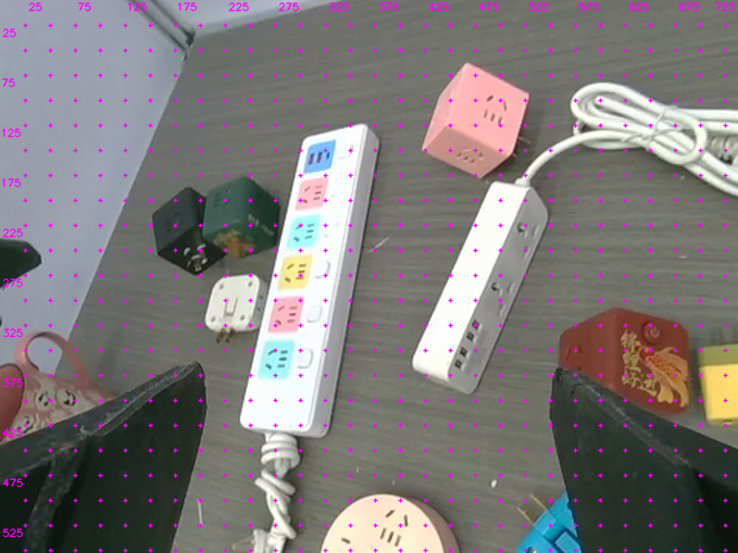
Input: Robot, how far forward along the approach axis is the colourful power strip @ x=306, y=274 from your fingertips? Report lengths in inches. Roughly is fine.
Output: About 12 inches.
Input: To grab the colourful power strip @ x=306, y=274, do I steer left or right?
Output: I'm going with left.
